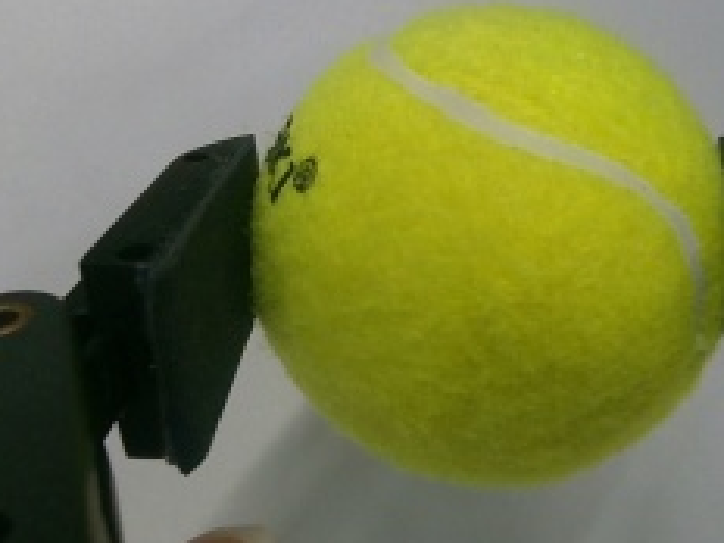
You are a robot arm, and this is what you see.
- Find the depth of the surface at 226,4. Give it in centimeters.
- approximately 21 cm
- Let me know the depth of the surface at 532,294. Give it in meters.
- approximately 0.08 m
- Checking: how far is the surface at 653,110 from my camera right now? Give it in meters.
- approximately 0.08 m
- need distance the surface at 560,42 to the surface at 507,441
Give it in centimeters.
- approximately 5 cm
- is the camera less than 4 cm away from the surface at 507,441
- no
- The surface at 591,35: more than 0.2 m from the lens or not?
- no
